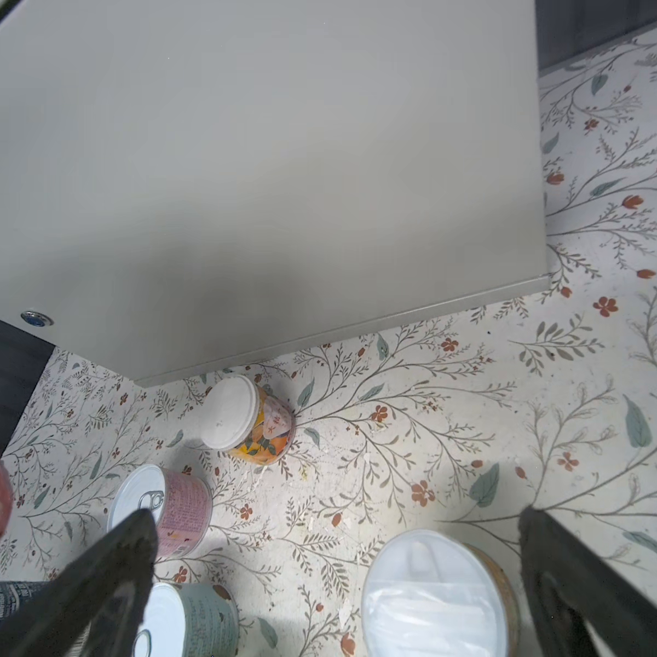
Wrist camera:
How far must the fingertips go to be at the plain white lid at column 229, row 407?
~26.8 centimeters
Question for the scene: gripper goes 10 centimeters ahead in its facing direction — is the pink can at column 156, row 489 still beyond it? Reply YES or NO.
YES
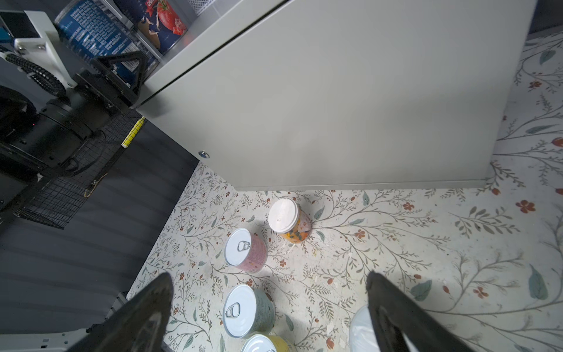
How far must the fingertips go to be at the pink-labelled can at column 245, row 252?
~32.6 centimeters
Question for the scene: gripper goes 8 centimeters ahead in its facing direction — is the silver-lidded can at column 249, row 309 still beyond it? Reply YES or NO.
YES
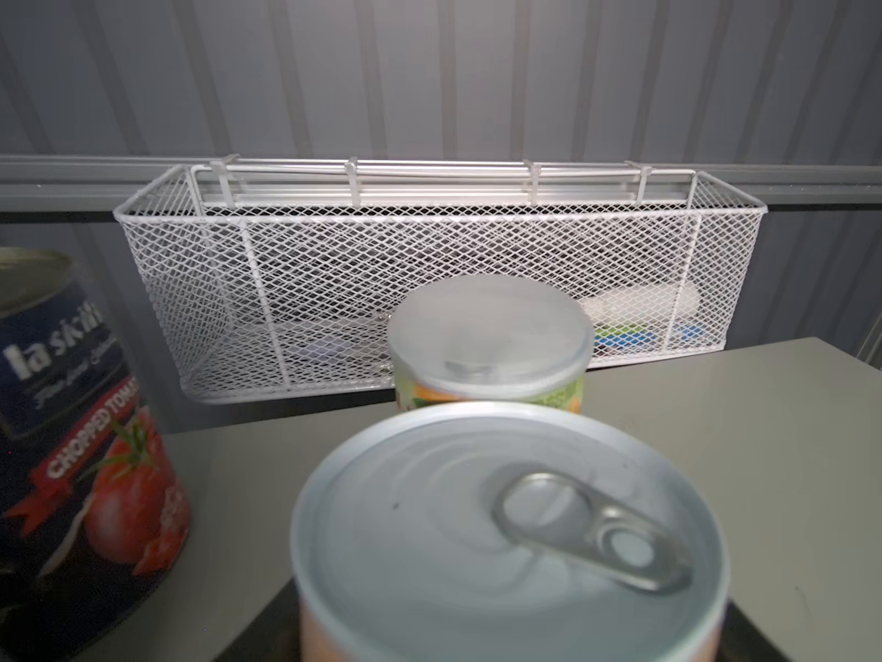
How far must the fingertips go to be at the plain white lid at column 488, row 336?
~6.1 centimeters
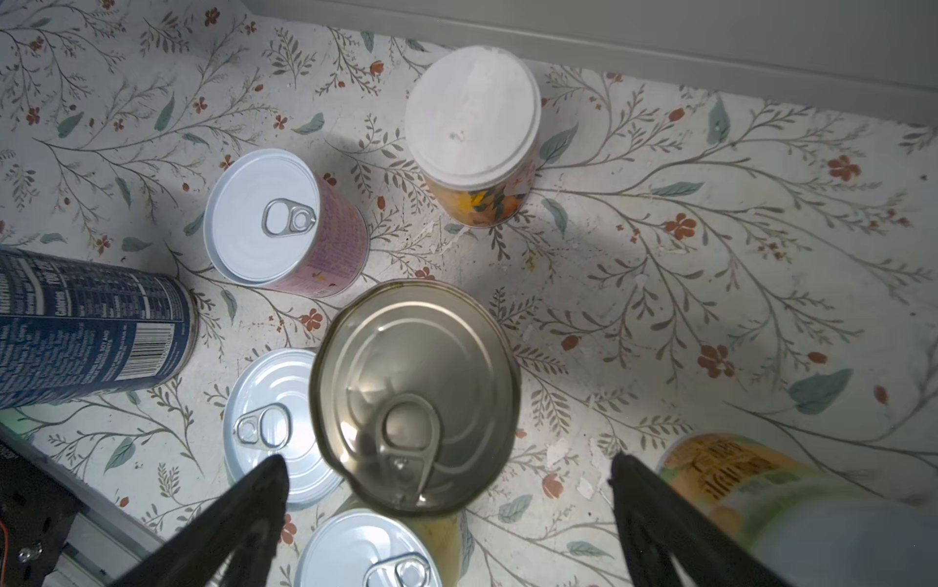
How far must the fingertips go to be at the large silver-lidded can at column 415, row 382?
~2.9 centimeters
